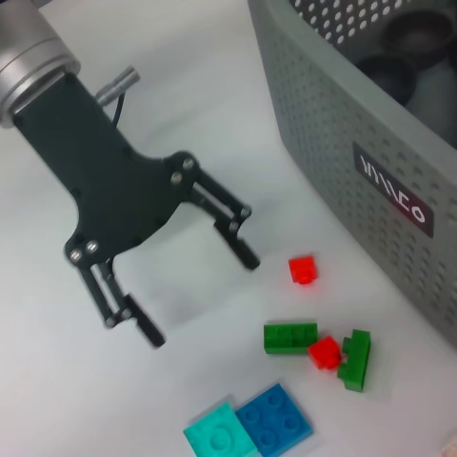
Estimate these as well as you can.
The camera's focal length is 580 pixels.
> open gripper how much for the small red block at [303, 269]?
1.5 centimetres
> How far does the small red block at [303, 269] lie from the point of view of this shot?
36.0 centimetres
